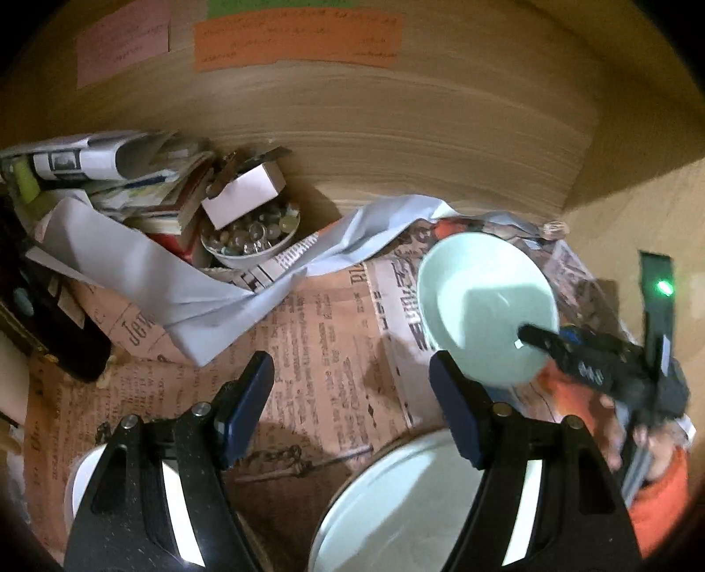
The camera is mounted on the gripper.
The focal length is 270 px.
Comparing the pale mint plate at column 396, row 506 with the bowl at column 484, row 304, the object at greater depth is the bowl.
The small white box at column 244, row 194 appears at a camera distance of 23 cm.
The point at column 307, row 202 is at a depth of 32 cm.
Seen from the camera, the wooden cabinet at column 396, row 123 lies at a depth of 26 cm.
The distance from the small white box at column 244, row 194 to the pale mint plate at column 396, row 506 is 28 cm.
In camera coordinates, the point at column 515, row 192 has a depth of 33 cm.
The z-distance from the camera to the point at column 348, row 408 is 19 cm.
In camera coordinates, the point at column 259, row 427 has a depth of 18 cm.
